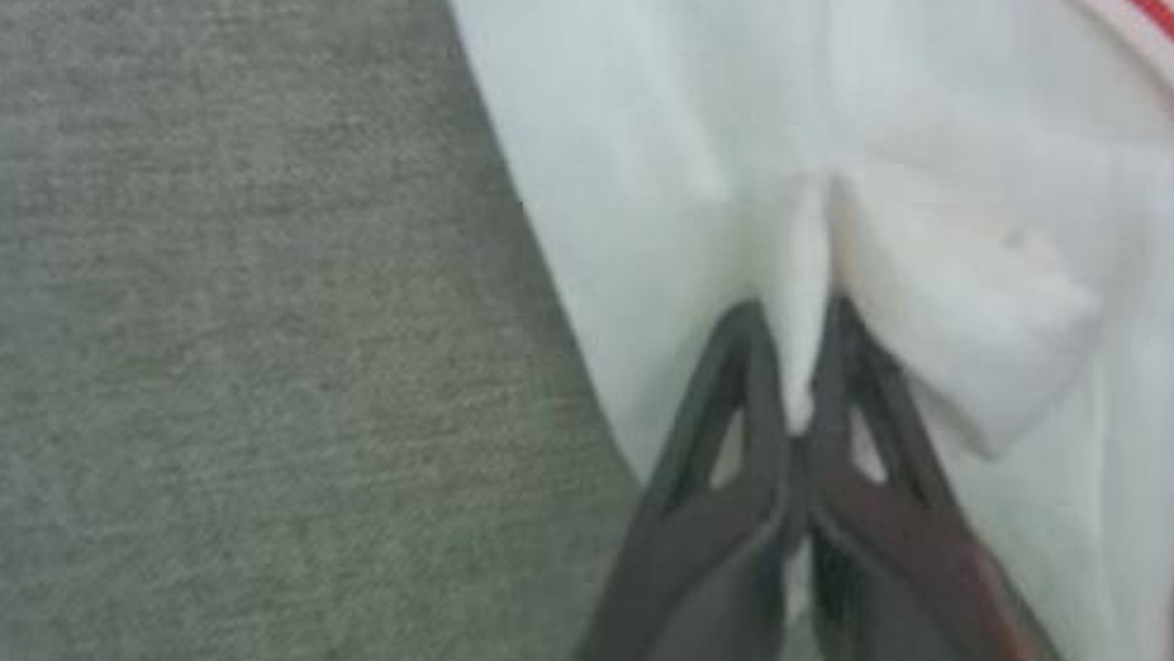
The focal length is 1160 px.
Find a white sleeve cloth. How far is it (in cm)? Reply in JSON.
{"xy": [818, 110], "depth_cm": 11.5}
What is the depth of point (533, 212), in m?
0.114
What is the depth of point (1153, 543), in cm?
13.1
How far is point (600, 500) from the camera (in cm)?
12.1
